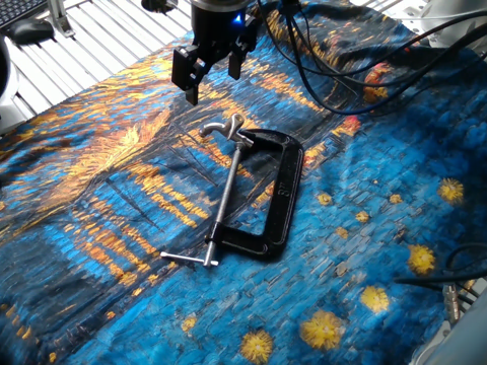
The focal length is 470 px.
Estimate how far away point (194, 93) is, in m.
0.708
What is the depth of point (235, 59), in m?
0.740
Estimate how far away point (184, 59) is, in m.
0.646
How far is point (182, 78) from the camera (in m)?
0.668
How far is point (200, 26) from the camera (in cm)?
63.4
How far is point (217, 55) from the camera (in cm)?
67.2
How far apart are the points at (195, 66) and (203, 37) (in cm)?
5.3
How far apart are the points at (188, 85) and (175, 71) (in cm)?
3.0
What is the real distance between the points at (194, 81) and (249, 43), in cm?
11.3
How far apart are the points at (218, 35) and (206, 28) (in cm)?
1.9
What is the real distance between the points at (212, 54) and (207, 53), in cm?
0.7
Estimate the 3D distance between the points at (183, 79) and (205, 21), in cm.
8.6
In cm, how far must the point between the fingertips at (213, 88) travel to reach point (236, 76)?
4.4
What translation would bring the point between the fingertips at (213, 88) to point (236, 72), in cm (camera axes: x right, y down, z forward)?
3.8, -2.7, 0.3
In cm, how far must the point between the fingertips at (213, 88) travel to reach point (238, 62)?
5.7
